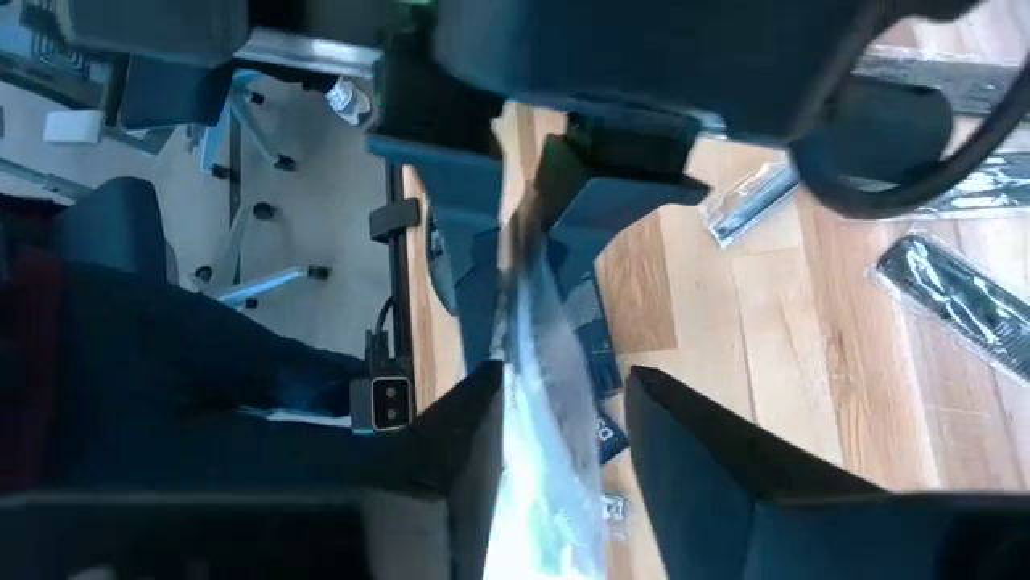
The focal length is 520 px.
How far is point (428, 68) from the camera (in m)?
0.101
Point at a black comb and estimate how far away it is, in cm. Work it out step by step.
Location: (977, 308)
Opposite edges: (948, 327), (986, 277)
Span in pixels = sqrt((986 - 948)^2 + (327 - 277)^2) = 63 px
Real span: about 3.3 cm
Distance from the camera = focal length * real span / span in pixels = 520 * 3.3 / 63 = 27.2 cm
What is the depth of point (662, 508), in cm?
8.5
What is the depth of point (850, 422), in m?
0.308
